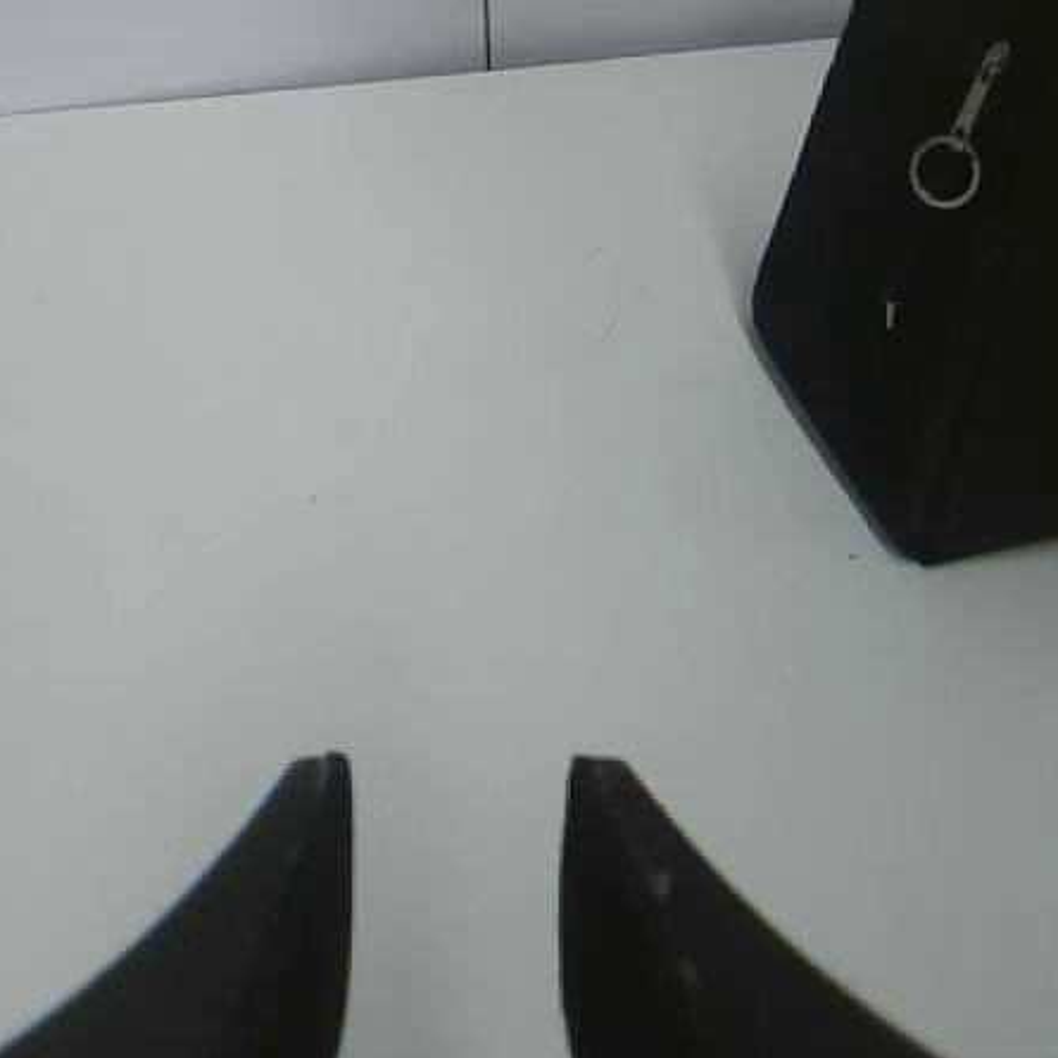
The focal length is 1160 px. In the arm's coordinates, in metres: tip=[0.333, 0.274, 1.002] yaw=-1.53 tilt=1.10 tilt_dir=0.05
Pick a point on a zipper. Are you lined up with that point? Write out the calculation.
Zipper: pixel (956, 136)
Where the gripper would land if lowered straight down: below the image
Offset right in the image: about 0.148 m
Offset up in the image: about 0.264 m
Image right, in the arm's axes = (cos(yaw), sin(yaw)) = (cos(-1.53), sin(-1.53)) = (0.041, -0.999)
Image up, in the arm's axes = (-sin(yaw), cos(yaw)) = (0.999, 0.041)
Move = offset right * image right + offset up * image up = 0.148 * (0.041, -0.999) + 0.264 * (0.999, 0.041) = (0.270, -0.137) m
Target = tip + move = (0.333, 0.274) + (0.270, -0.137) = (0.603, 0.137) m
Distance to move = sqrt(0.270^2 + (-0.137)^2) = 0.303 m
Lined up (within 0.02 m)? 0.303 >= 0.02, so no
